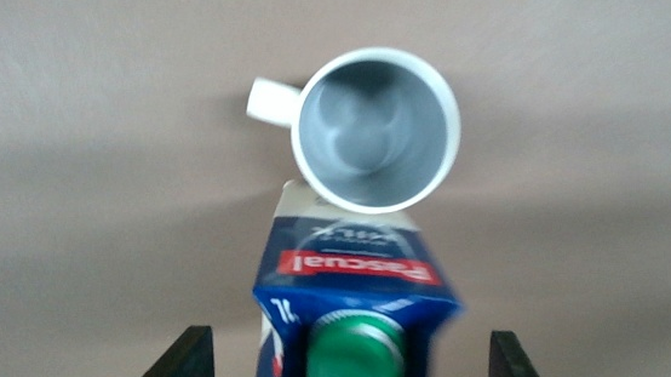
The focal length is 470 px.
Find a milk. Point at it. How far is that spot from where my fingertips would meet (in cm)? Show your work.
Where the fingertips would meet: pixel (352, 356), depth ≈ 16.4 cm
Milk: pixel (355, 343), depth ≈ 15.4 cm
Forward = object depth − fingertip depth = 15.4 − 16.4 = -1.0 cm
Right of the fingertips ≈ 0.2 cm
Down from the fingertips ≈ -0.8 cm
Total distance = √(forward² + right² + down²) = √((-1.0)² + 0.2² + (-0.8)²) = 1.3 cm
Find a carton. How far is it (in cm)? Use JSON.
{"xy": [353, 373], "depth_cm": 15.2}
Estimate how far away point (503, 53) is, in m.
0.34
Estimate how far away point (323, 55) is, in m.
0.32
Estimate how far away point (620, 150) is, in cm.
36.0
